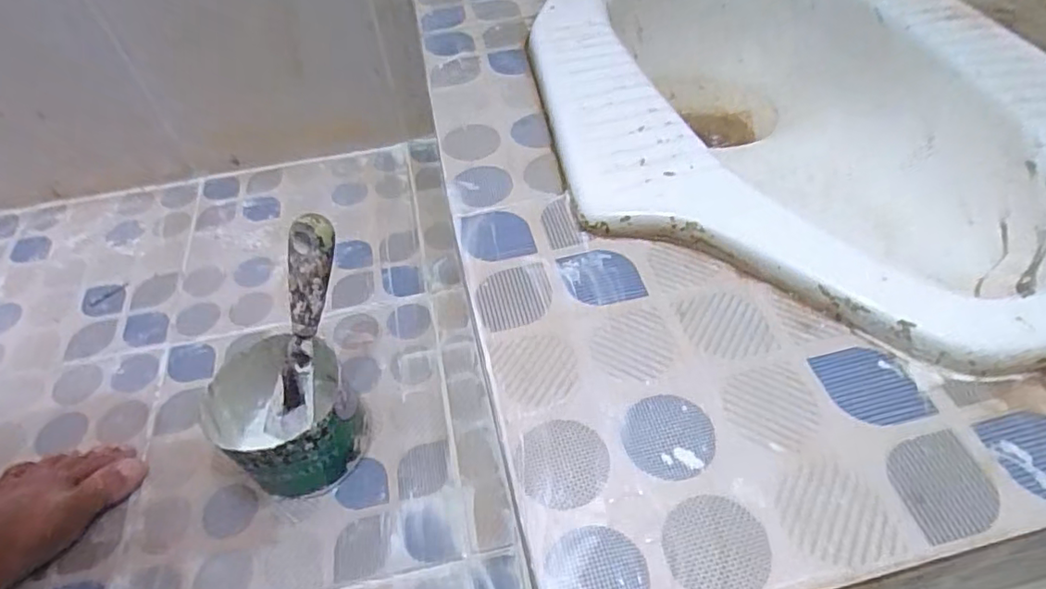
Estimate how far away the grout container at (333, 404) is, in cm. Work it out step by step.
Edge pixels: (283, 332), (283, 497)
True size ≈ 12.7 cm
Size in the image = 497 − 332 = 165 px
Focal length ≈ 580 px
Depth = focal length × true size / size in the image = 580 × 12.7 / 165 = 44.6 cm
